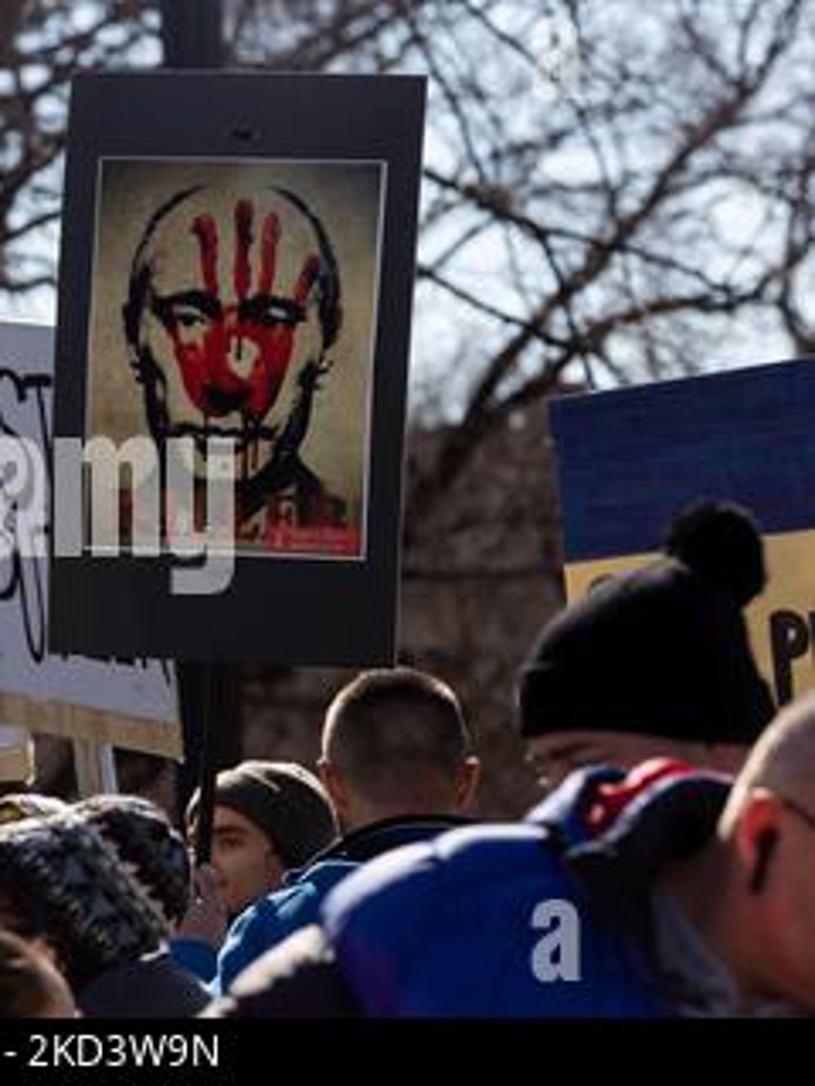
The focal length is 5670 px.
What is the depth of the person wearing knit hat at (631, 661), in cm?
569.3
